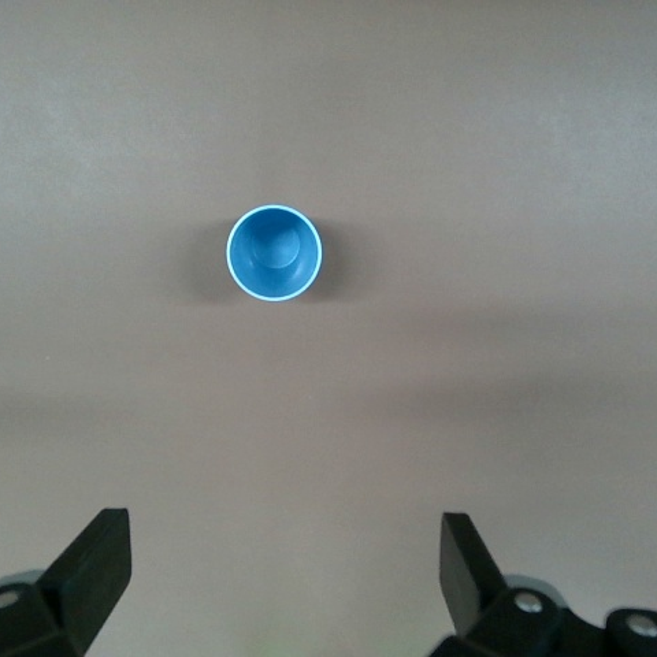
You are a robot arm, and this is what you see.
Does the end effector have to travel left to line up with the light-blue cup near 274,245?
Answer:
Yes.
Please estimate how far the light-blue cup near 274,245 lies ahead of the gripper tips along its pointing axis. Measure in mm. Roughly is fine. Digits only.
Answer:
388
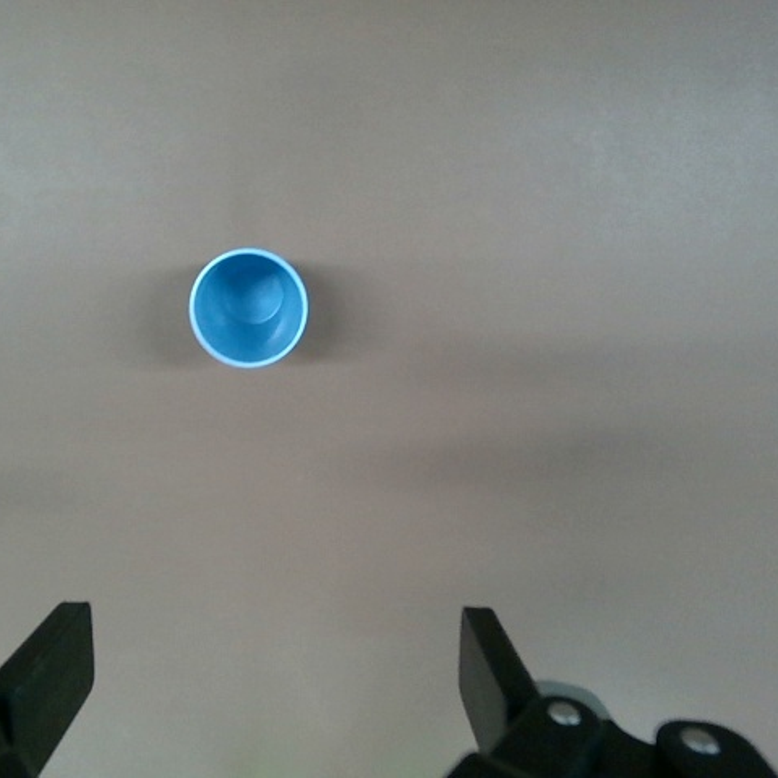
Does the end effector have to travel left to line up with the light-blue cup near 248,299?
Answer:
Yes.
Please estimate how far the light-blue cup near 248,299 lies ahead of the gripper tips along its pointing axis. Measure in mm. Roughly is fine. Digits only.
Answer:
368
